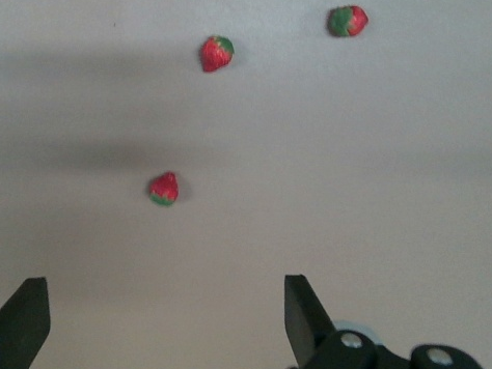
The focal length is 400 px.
In the gripper's camera frame, the direction toward the strawberry at pixel (217, 51) is up.
Along the tool axis, the strawberry at pixel (217, 51) sits beyond the tool tip by 0.242 m.
Horizontally, the strawberry at pixel (217, 51) is offset from the gripper to the right.
